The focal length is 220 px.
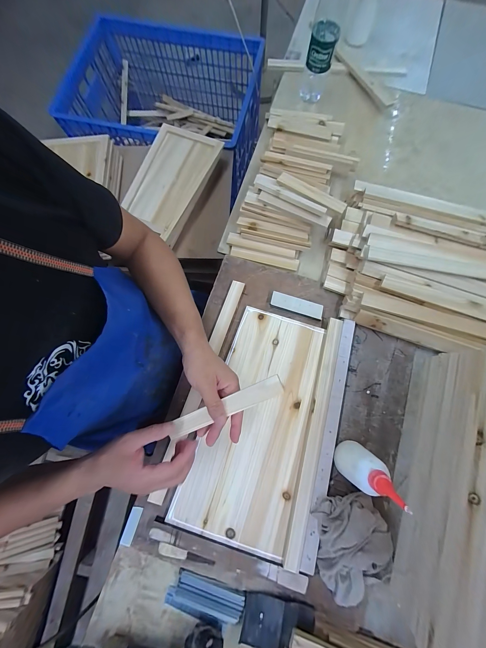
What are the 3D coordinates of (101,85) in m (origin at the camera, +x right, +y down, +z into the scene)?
(-0.771, -1.303, 1.229)

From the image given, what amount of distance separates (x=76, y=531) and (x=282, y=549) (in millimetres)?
1039

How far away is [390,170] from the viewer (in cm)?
57.7

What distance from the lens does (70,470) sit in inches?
12.50

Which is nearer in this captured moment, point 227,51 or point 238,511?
point 238,511

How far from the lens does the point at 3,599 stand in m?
0.748

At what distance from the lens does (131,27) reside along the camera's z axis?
1.077 metres

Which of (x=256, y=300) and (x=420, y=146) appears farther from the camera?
(x=420, y=146)

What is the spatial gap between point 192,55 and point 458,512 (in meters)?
1.930

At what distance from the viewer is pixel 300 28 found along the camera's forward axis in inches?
27.01

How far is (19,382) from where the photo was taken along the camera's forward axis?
8.42 inches

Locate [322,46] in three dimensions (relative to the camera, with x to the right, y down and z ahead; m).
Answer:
(0.182, -0.638, 0.517)

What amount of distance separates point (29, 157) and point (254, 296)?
0.376m

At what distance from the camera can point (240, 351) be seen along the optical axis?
464 mm

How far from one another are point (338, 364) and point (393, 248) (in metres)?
0.259

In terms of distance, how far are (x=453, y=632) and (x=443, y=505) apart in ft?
0.434

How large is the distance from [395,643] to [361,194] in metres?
0.855

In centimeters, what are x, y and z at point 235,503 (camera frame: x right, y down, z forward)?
(-1.3, 33.1, 41.3)

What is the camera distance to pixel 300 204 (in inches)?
18.23

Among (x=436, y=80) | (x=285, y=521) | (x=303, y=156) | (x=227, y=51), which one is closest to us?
(x=285, y=521)

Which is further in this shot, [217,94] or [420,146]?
[217,94]

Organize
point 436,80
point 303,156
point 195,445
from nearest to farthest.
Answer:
point 195,445
point 303,156
point 436,80

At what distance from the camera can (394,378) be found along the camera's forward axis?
0.462 meters
